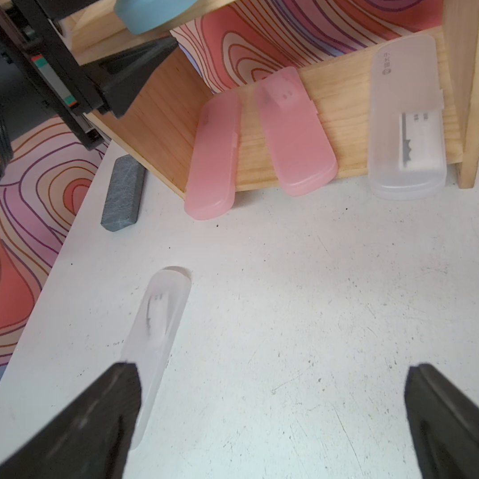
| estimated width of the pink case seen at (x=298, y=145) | 76 millimetres. |
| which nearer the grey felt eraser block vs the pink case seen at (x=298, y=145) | The pink case. |
